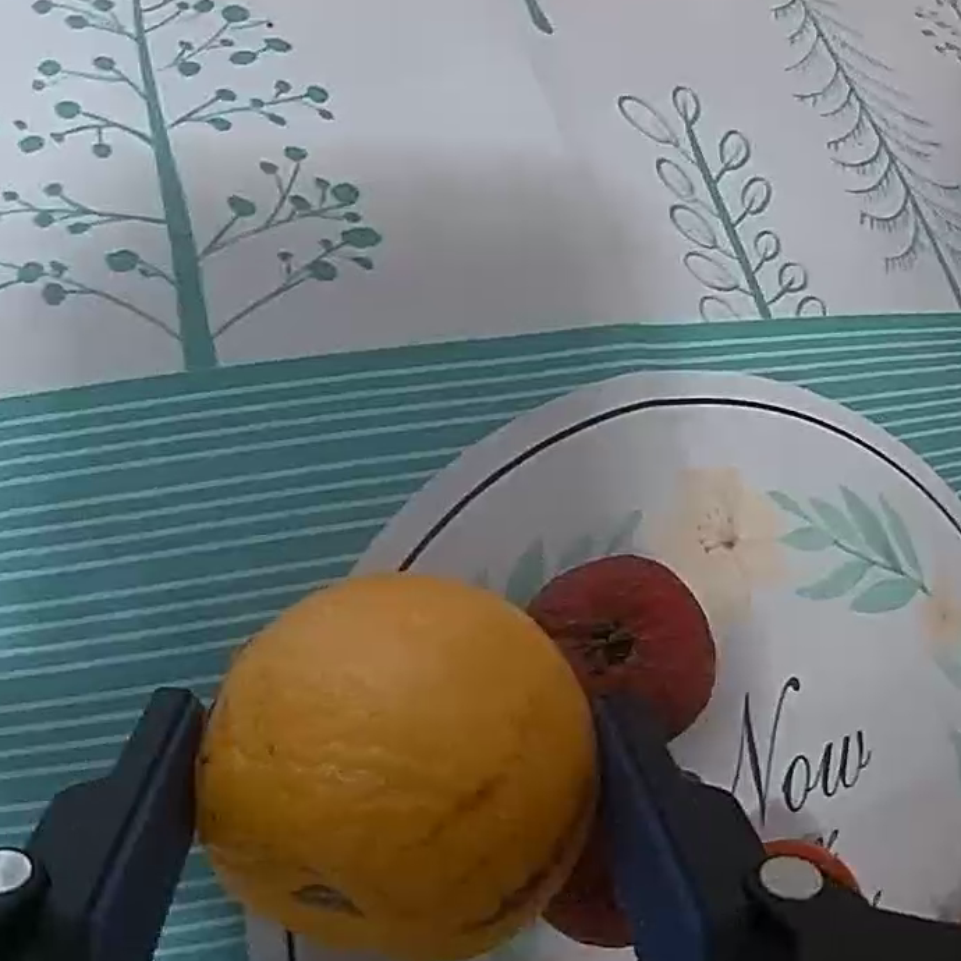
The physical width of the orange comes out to 5.0 cm.
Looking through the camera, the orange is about 9.3 cm away.
